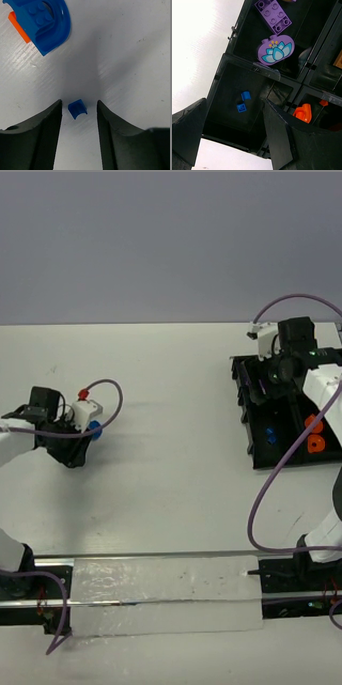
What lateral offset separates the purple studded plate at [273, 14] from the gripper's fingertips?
0.061 meters to the right
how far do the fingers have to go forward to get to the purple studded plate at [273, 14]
0.158 meters
